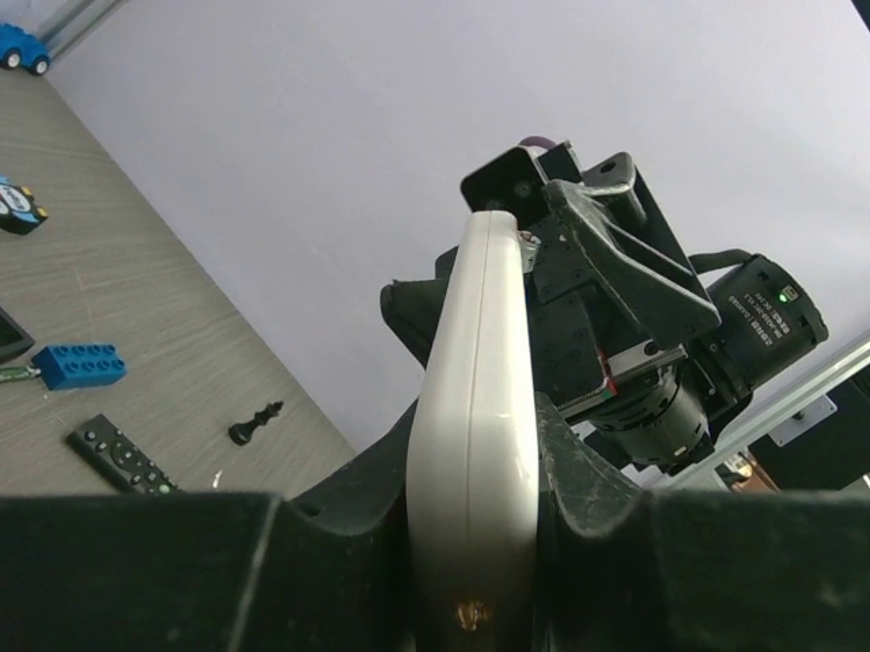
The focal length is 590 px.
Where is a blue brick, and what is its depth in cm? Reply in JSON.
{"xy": [76, 366], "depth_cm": 46.9}
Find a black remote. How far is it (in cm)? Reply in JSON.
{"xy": [95, 440], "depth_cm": 45.0}
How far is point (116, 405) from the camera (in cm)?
51.0
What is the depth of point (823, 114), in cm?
81.3
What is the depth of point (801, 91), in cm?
80.7
